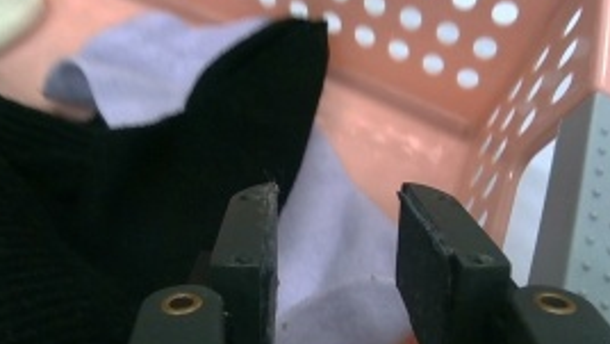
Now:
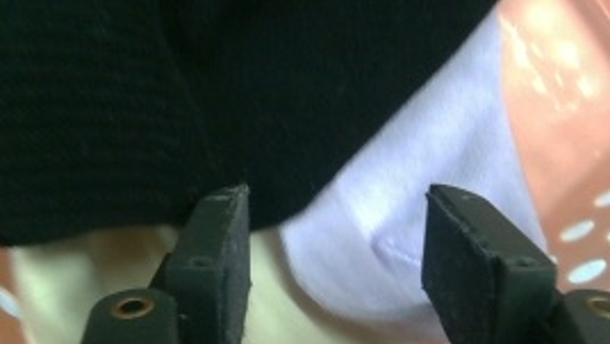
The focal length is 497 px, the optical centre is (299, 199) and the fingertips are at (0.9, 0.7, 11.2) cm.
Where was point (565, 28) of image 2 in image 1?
[379, 117]
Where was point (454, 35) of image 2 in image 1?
[292, 159]
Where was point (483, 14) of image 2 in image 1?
[307, 137]
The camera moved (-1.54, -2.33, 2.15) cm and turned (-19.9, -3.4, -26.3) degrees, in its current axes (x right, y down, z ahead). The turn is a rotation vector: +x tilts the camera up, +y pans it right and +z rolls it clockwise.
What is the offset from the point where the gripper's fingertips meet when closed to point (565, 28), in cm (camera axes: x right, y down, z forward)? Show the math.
Same point in image 1: (379, 117)
Lens distortion: small
Corrected for the turn = (379, 117) rotated by (19.9, 3.4, 26.3) degrees = (494, -15)
Disparity in x = 494 − 565 = -71 px
Pixels from centre = 494 − 299 = 195 px
Depth = (focal length × move right − pixels from centre × move ahead) / disparity = (497 × (-1.54) − 195 × 2.15) / (-71) = (-765.38 − 419.25) / (-71) = -1184.63 / (-71) = 16.7 cm
Right of the camera = (x − centre x) × depth / focal length = (565 − 299) × 16.7 / 497 = 8.9 cm
Down from the camera = (y − centre y) × depth / focal length = (28 − 199) × 16.7 / 497 = -5.7 cm
From the fingertips = (right, down, depth) − fingertips = (8.9, -5.7, 16.7) − (0.9, 0.7, 11.2) = (8.0, -6.4, 5.5) cm
Between the fingers? no
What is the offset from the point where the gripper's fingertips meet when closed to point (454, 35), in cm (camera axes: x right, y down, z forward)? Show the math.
Same point in image 1: (292, 159)
Lens distortion: small
Corrected for the turn = (292, 159) rotated by (19.9, 3.4, 26.3) degrees = (384, -13)
Disparity in x = 384 − 454 = -70 px
Pixels from centre = 384 − 299 = 85 px
Depth = (focal length × move right − pixels from centre × move ahead) / disparity = (497 × (-1.54) − 85 × 2.15) / (-70) = (-765.38 − 182.75) / (-70) = -948.13 / (-70) = 13.5 cm
Right of the camera = (x − centre x) × depth / focal length = (454 − 299) × 13.5 / 497 = 4.2 cm
Down from the camera = (y − centre y) × depth / focal length = (35 − 199) × 13.5 / 497 = -4.5 cm
From the fingertips = (right, down, depth) − fingertips = (4.2, -4.5, 13.5) − (0.9, 0.7, 11.2) = (3.3, -5.2, 2.3) cm
Between the fingers? no
